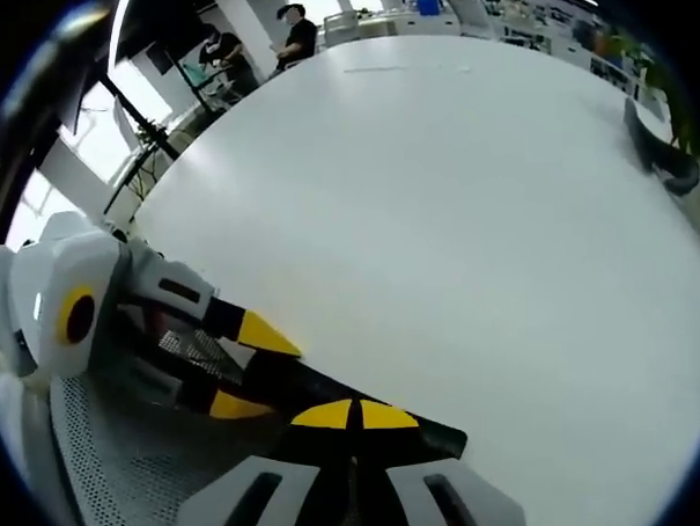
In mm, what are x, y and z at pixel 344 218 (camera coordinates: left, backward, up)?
(5, -216, 40)

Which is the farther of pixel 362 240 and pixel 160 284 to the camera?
pixel 362 240

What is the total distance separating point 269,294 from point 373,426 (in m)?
0.154

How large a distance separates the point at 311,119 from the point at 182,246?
0.933ft

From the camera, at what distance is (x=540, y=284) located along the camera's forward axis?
0.134 meters

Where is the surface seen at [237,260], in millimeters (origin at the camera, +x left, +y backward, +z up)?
(117, -237, 5)

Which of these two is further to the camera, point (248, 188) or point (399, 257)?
point (248, 188)

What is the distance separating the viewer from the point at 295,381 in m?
0.141

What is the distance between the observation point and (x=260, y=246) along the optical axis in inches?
9.23

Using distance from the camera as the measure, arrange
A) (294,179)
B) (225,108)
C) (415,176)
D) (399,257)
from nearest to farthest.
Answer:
1. (399,257)
2. (415,176)
3. (294,179)
4. (225,108)

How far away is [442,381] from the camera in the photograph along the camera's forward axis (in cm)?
12.9

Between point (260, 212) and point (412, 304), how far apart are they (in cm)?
19.7

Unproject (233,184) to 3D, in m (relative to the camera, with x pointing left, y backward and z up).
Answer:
(0.175, -0.325, 0.120)

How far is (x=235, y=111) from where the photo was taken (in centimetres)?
61.2

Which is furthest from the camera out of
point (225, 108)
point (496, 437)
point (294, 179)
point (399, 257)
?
point (225, 108)

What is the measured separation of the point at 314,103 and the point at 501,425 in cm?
52.7

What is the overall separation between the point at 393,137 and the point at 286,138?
181 mm

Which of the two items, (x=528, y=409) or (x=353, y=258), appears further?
(x=353, y=258)

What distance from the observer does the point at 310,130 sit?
33.3cm

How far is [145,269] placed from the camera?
0.099 metres

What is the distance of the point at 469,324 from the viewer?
0.140 metres

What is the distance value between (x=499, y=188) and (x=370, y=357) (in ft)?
0.591

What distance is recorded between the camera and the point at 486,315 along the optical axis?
0.139 m
